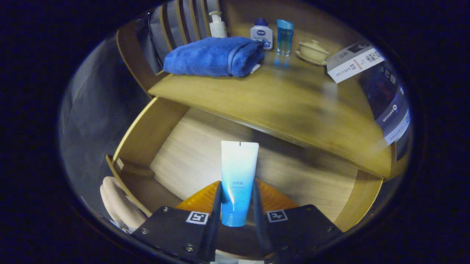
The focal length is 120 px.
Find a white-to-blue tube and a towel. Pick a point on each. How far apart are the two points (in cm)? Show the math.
White-to-blue tube: pixel (237, 175), depth ≈ 12.5 cm
Towel: pixel (212, 57), depth ≈ 13.8 cm
Gap in the image plane ≈ 18.8 cm
Depth gap = 13.8 − 12.5 = 1.3 cm
Distance = √(gap in the image plane² + depth gap²) = √(18.8² + 1.3²) = 18.8 cm
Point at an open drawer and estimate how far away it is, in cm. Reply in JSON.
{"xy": [176, 154], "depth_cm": 28.0}
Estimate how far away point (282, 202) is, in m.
0.082
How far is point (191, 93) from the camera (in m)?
0.167
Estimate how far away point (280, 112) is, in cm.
13.8
